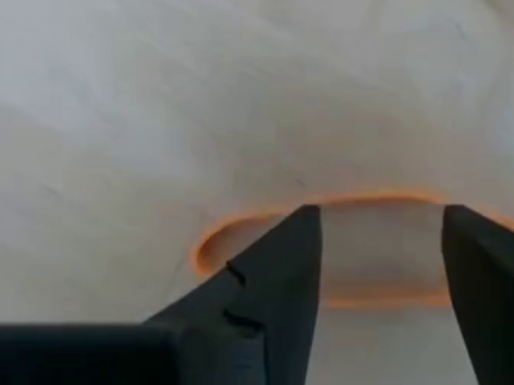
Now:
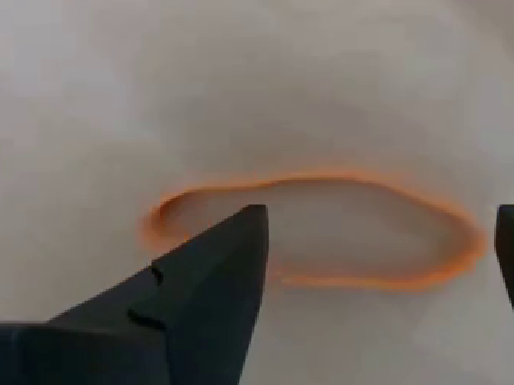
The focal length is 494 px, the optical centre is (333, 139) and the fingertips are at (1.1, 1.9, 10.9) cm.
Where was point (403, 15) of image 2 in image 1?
[432, 25]
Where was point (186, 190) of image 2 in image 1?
[225, 224]
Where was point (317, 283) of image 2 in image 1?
[362, 304]
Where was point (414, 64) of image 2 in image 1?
[447, 73]
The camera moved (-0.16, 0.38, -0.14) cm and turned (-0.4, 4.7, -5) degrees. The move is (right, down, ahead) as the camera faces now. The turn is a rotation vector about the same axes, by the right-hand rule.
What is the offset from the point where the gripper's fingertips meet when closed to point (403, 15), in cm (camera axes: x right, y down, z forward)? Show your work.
Same point in image 1: (432, 25)
Lens distortion: small
With the camera's turn undone = (432, 25) rotated by (0.4, -4.7, 5) degrees = (400, 30)
Parallax in y = 30 - 15 = 15 px
Pixels from centre = 30 - 139 = -109 px
Depth = (focal length · move down - pixels from centre · move ahead) / parallax = (494 · 0.38 - (-109) · (-0.14)) / 15 = (187.72 - 15.26) / 15 = 172.46 / 15 = 11.5 cm
Right of the camera = (x - centre x) · depth / focal length = (403 - 333) · 11.5 / 494 = 1.6 cm
Down from the camera = (y - centre y) · depth / focal length = (15 - 139) · 11.5 / 494 = -2.9 cm
Offset = (right, down, depth) - fingertips = (1.6, -2.9, 11.5) - (1.1, 1.9, 10.9) = (0.5, -4.8, 0.6) cm
Would the fingertips close on that exact spot? no
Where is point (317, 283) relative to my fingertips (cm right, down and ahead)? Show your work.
Same point in image 1: (362, 304)
Lens distortion: small
With the camera's turn undone = (362, 304) rotated by (0.4, -4.7, 5) degrees = (307, 300)
Parallax in y = 300 - 283 = 17 px
Pixels from centre = 300 - 139 = 161 px
Depth = (focal length · move down - pixels from centre · move ahead) / parallax = (494 · 0.38 - 161 · (-0.14)) / 17 = (187.72 - (-22.54)) / 17 = 210.26 / 17 = 12.4 cm
Right of the camera = (x - centre x) · depth / focal length = (317 - 333) · 12.4 / 494 = -0.4 cm
Down from the camera = (y - centre y) · depth / focal length = (283 - 139) · 12.4 / 494 = 3.6 cm
Offset = (right, down, depth) - fingertips = (-0.4, 3.6, 12.4) - (1.1, 1.9, 10.9) = (-1.5, 1.7, 1.5) cm
Would the fingertips close on that exact spot? no
